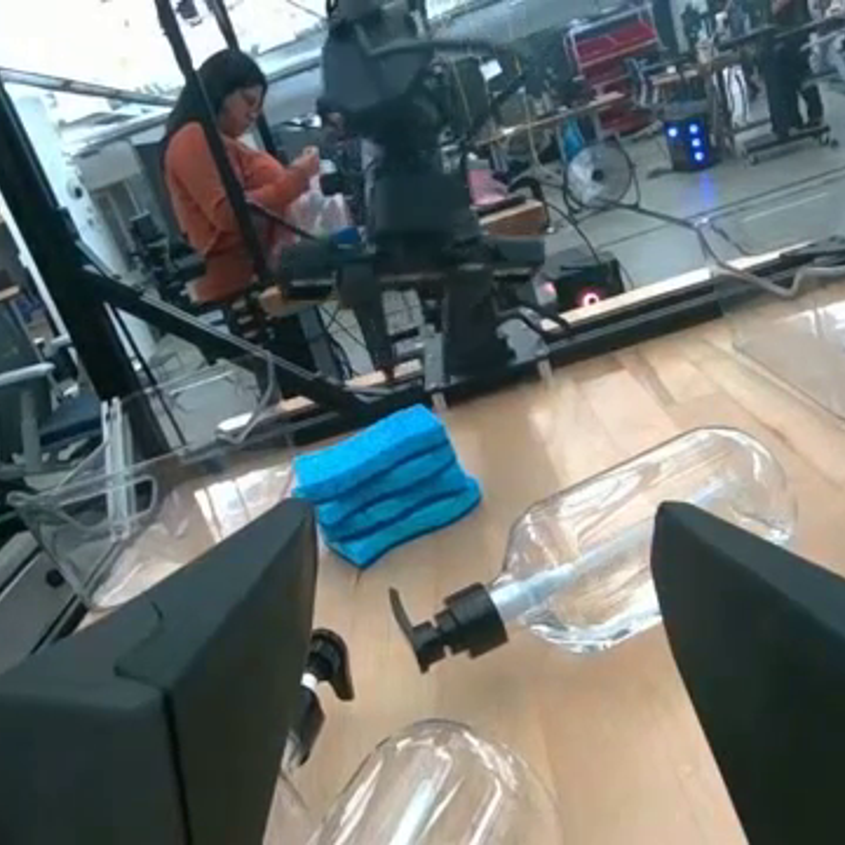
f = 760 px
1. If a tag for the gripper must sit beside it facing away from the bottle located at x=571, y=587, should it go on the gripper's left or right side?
Left.
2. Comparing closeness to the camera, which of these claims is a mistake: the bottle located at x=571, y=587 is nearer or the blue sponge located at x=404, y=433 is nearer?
The blue sponge is nearer.
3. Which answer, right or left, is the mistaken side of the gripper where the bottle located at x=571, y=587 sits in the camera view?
Left.
